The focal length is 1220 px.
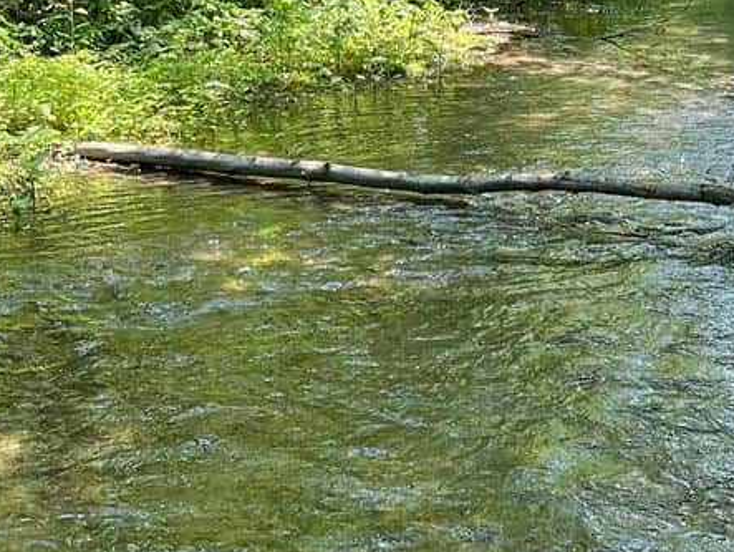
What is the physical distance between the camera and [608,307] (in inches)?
238

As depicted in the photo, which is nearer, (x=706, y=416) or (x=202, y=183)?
(x=706, y=416)

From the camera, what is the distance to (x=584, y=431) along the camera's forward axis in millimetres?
4844

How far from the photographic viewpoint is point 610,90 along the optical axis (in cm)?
1063

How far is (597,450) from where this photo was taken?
15.4 ft

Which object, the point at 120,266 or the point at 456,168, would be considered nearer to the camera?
the point at 120,266

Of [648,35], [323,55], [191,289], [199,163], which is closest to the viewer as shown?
[191,289]

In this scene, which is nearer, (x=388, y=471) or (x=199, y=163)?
(x=388, y=471)

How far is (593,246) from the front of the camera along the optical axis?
22.8ft

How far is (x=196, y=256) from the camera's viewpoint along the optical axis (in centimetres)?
688

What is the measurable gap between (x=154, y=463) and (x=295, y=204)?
129 inches

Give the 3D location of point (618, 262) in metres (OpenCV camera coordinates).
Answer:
(1.40, -0.07, 6.68)

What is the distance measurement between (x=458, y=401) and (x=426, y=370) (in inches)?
12.9

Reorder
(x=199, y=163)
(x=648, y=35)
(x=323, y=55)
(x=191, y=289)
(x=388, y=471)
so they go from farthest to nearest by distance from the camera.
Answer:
(x=648, y=35), (x=323, y=55), (x=199, y=163), (x=191, y=289), (x=388, y=471)

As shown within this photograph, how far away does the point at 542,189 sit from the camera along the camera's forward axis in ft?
23.9

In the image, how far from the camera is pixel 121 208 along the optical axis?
7726 millimetres

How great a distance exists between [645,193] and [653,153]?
5.84 ft

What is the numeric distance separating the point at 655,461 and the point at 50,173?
194 inches

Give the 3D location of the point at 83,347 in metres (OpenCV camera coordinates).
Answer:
(-1.24, 0.31, 5.75)

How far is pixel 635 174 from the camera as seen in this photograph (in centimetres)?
803

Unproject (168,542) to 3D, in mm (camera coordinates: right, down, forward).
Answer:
(-633, 866, 4221)

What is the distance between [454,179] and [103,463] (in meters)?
3.32

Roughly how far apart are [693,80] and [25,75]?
5.74m
